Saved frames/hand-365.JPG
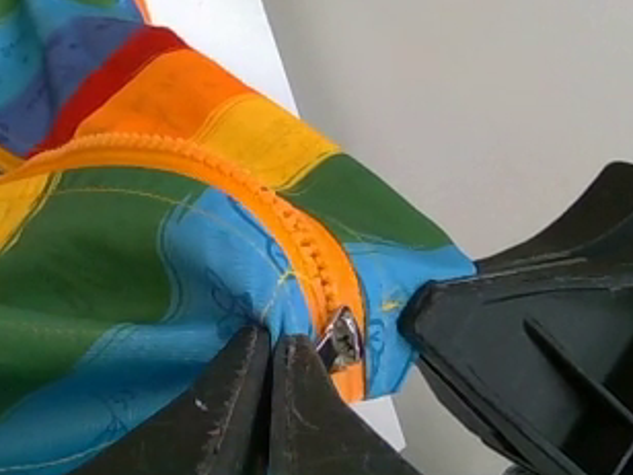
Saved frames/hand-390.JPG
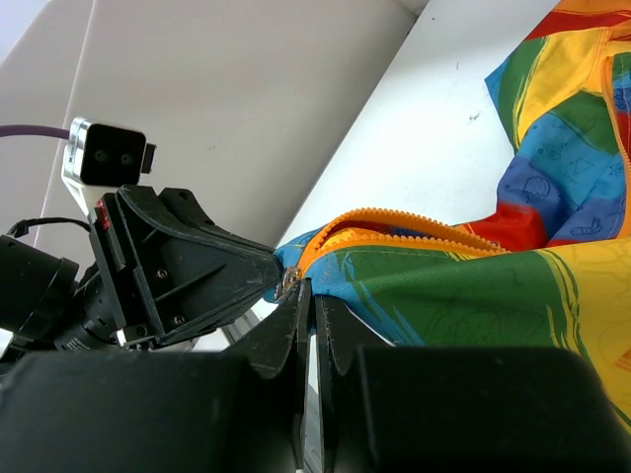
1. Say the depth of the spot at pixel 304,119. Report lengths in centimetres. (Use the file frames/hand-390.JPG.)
Around 80 centimetres.
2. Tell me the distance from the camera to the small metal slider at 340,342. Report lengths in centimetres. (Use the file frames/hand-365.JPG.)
17 centimetres from the camera.
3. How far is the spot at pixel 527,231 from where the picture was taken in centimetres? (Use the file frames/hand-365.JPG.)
Looks like 78 centimetres.
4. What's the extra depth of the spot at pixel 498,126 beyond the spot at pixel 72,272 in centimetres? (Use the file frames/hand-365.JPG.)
By about 61 centimetres.
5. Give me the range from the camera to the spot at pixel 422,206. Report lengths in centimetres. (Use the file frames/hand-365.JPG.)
Somewhere near 83 centimetres.
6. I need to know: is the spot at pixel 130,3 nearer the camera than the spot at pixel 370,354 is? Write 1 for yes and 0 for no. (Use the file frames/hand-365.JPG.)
0
